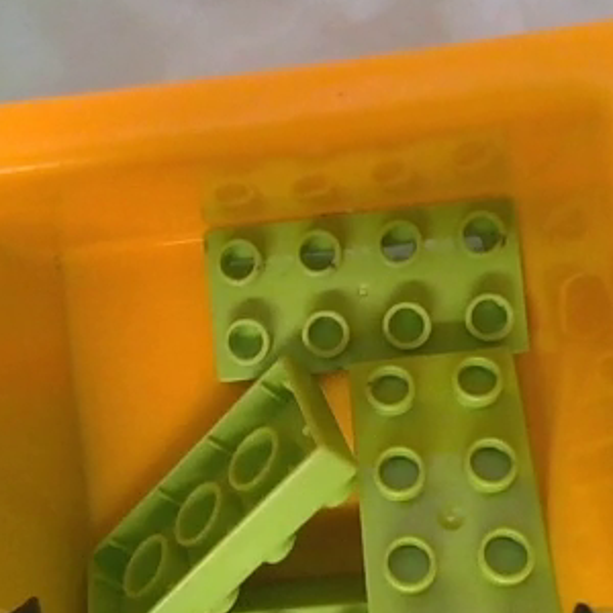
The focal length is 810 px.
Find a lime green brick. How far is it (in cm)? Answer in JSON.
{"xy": [454, 550], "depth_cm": 13.5}
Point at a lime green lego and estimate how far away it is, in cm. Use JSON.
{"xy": [223, 515], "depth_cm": 14.8}
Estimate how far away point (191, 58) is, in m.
0.18
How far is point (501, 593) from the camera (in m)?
0.13
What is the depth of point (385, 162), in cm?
11.7
